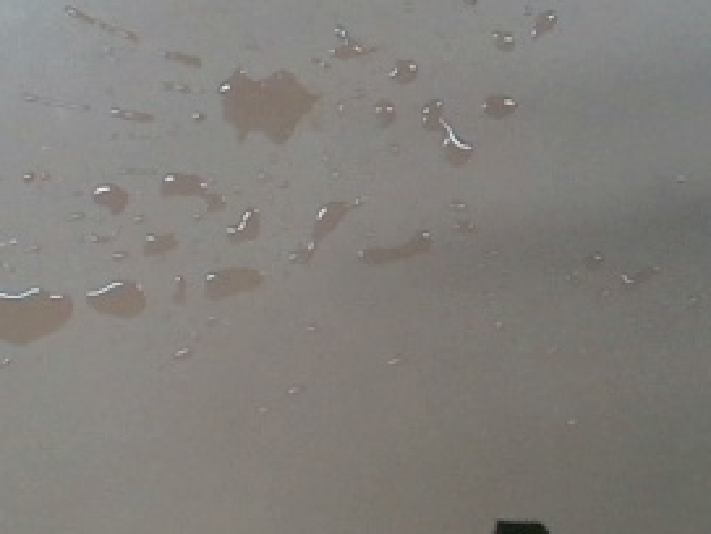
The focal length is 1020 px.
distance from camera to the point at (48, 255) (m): 0.587
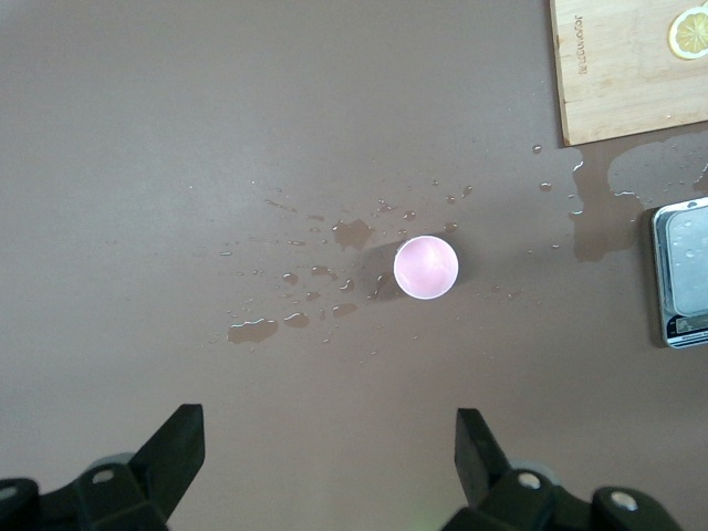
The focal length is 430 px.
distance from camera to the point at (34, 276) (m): 0.592
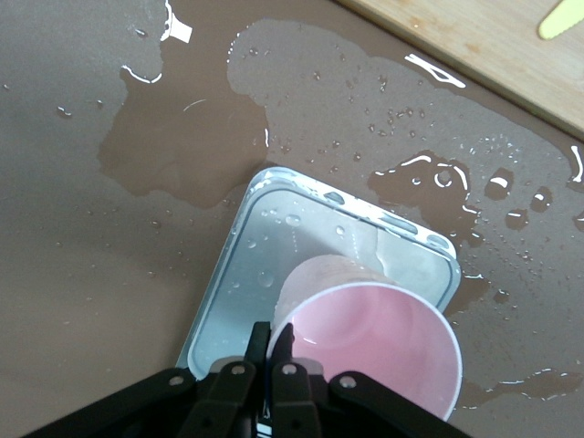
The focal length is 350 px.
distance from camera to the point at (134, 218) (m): 0.243
